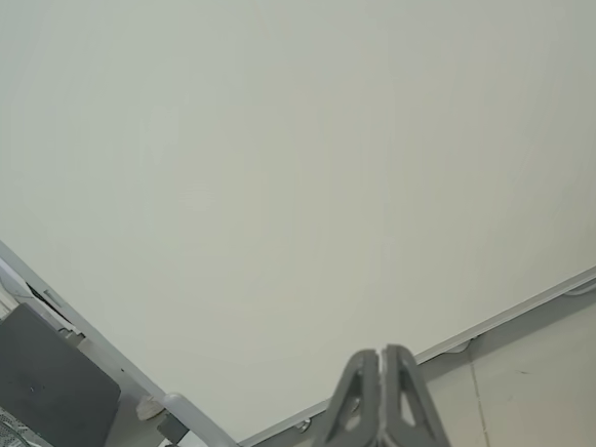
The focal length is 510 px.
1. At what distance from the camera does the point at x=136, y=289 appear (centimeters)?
80.9
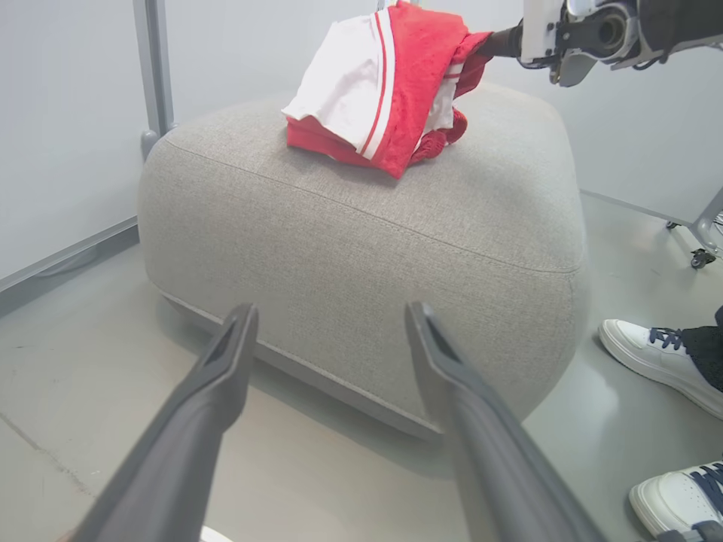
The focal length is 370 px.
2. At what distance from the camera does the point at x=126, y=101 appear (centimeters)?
60.0
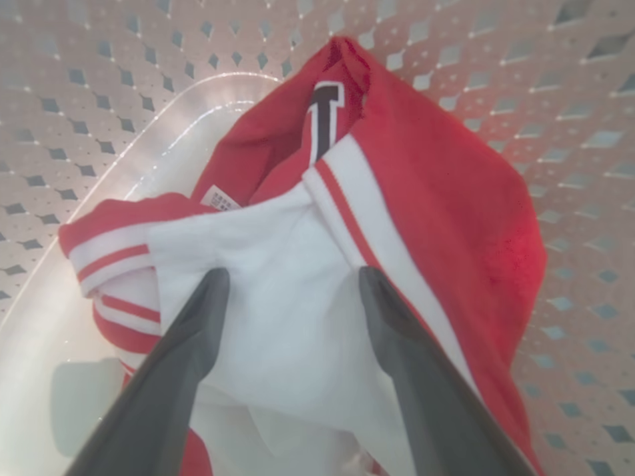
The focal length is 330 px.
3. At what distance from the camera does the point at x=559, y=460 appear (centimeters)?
11.2
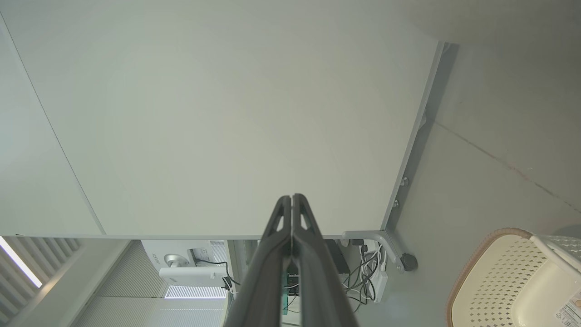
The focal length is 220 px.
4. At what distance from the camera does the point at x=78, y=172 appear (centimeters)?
70.0
